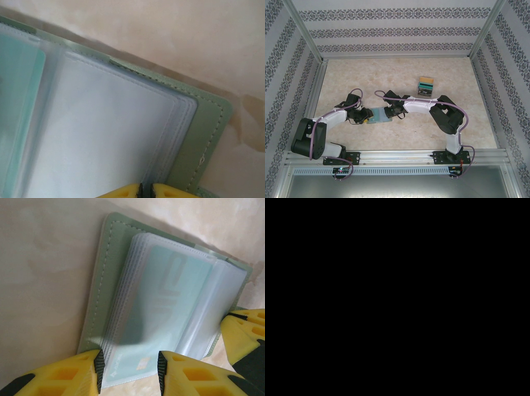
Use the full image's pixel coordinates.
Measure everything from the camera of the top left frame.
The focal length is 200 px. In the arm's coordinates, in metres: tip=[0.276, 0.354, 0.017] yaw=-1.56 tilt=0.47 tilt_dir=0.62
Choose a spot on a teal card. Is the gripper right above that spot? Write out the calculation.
Teal card: pixel (6, 94)
Spot straight below the gripper: (147, 193)
Error right in the image ≈ -0.074 m
Error up in the image ≈ 0.047 m
Image right, in the arm's axes = (cos(yaw), sin(yaw)) = (cos(-1.56), sin(-1.56)) = (0.011, -1.000)
Image up, in the arm's axes = (-sin(yaw), cos(yaw)) = (1.000, 0.011)
Move = error right · image right + error up · image up = -0.074 · (0.011, -1.000) + 0.047 · (1.000, 0.011) = (0.046, 0.075) m
Target = tip + move = (0.276, 0.354) + (0.046, 0.075) = (0.322, 0.429) m
Length of the move = √(0.046² + 0.075²) = 0.088 m
Lined up (within 0.02 m)? 0.088 ≥ 0.02, so no
